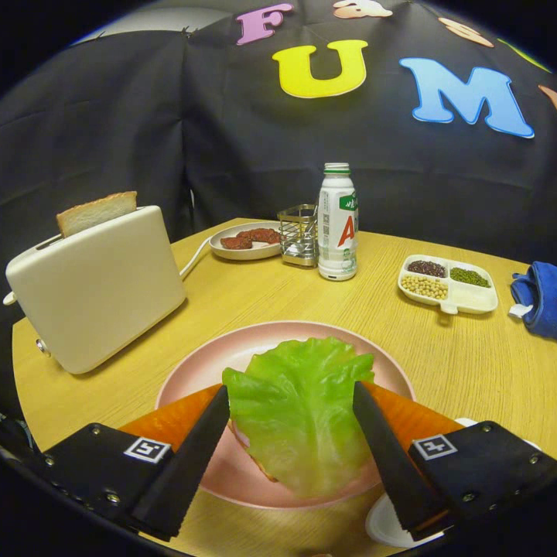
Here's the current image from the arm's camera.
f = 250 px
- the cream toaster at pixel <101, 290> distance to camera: 0.212 m.
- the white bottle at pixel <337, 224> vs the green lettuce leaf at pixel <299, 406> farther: The white bottle.
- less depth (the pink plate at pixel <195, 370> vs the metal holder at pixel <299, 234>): The pink plate.
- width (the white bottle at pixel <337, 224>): 0.060 m.
